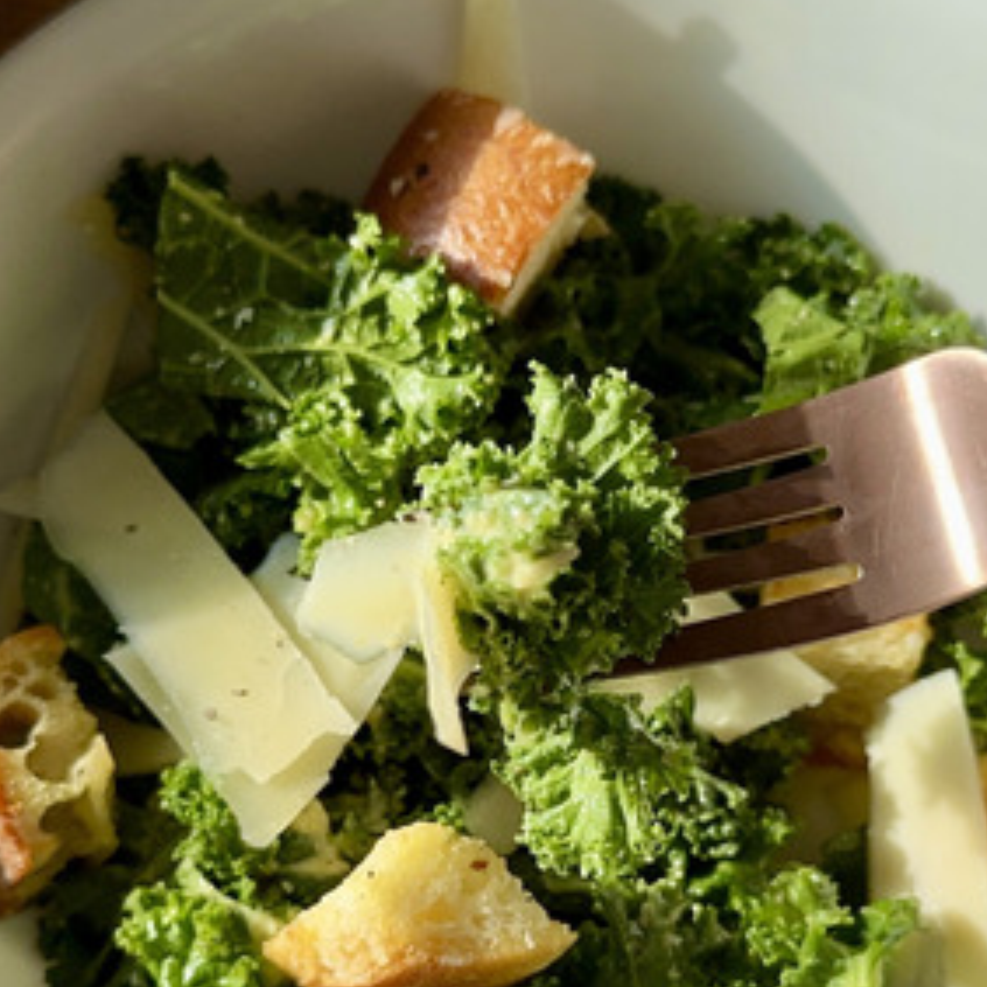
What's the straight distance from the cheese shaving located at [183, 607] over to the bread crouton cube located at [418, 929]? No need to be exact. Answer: approx. 5 cm
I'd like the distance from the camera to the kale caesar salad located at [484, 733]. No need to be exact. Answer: approx. 34 cm
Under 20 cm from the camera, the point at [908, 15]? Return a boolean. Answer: false
